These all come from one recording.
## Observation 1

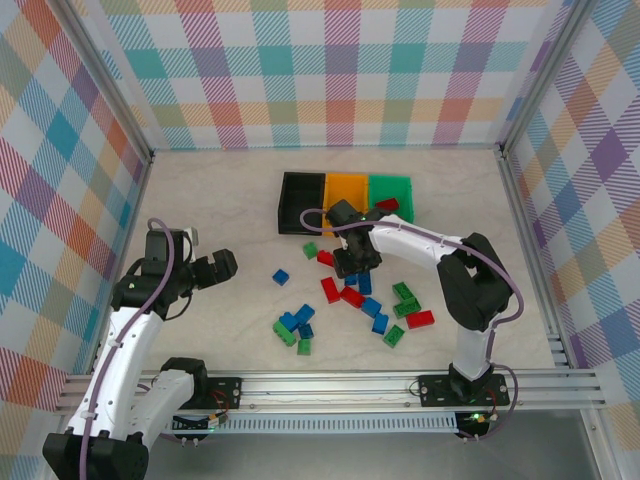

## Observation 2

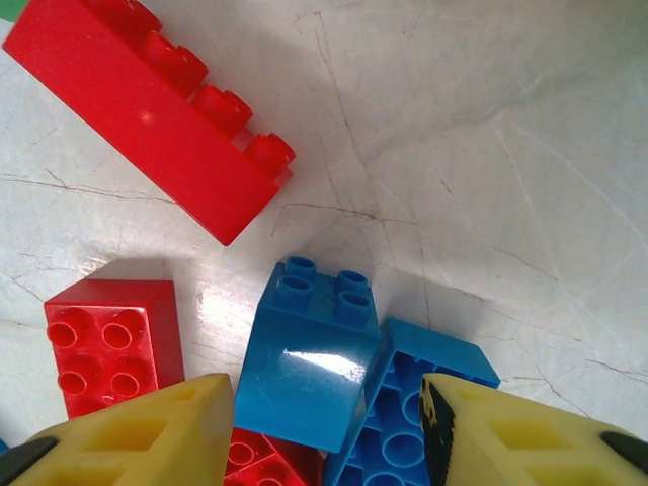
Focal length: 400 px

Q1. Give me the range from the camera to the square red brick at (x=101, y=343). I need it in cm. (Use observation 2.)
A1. That's 11.7 centimeters.

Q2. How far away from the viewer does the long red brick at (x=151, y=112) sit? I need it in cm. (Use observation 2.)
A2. About 8.5 centimeters from the camera.

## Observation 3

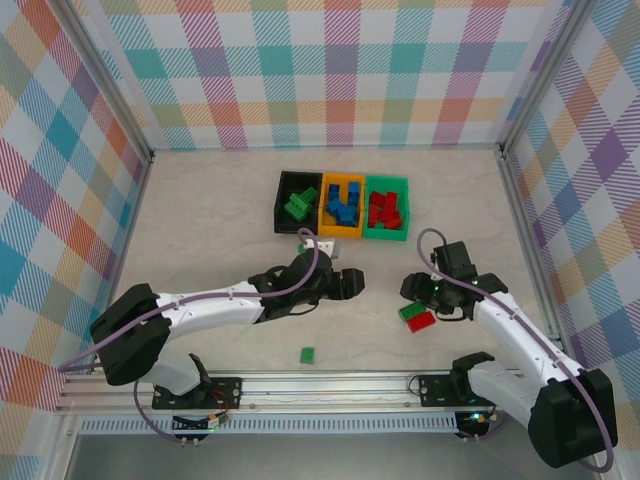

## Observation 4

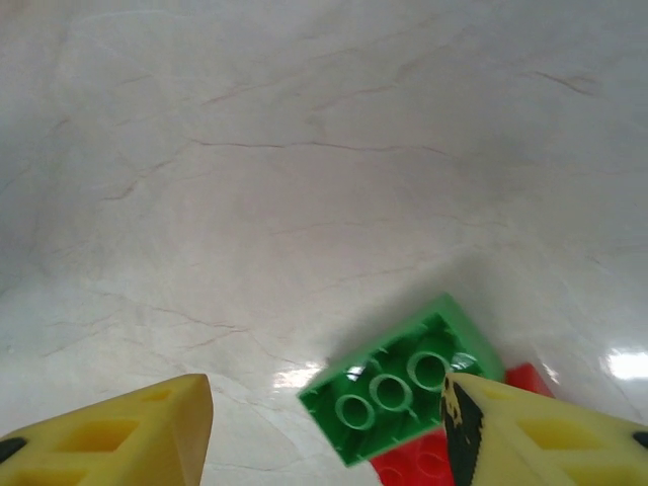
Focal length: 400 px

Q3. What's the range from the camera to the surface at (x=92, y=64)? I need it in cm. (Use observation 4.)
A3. It's 18.8 centimeters away.

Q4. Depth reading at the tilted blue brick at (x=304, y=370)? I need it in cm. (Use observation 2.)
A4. Close to 9.9 centimeters.

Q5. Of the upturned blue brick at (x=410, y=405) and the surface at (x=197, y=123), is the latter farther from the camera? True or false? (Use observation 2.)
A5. False

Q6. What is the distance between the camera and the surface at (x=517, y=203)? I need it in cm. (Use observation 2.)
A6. Close to 11.8 centimeters.

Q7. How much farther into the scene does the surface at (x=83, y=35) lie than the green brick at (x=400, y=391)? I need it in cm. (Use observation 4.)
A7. Just about 5.4 centimeters.

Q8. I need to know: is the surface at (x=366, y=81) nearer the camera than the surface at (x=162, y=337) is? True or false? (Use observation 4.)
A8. True

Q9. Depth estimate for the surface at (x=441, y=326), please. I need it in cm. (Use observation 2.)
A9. Close to 13.1 centimeters.

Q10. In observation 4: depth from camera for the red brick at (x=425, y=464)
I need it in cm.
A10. Its depth is about 13.1 centimeters.

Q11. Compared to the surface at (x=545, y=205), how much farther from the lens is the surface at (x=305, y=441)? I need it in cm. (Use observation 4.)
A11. 5.3 centimeters.

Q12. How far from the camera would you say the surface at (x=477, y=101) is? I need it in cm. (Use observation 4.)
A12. Somewhere near 12.5 centimeters.

